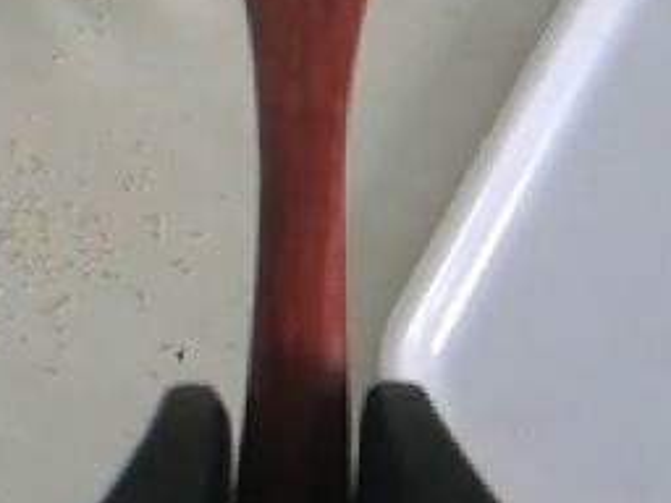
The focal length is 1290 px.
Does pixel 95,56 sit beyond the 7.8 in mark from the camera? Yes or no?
yes
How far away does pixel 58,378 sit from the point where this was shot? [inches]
It's roughly 14.5 in from the lens.
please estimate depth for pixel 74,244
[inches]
Approximately 14.7 in.
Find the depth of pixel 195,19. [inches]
It's roughly 15.0 in from the lens.
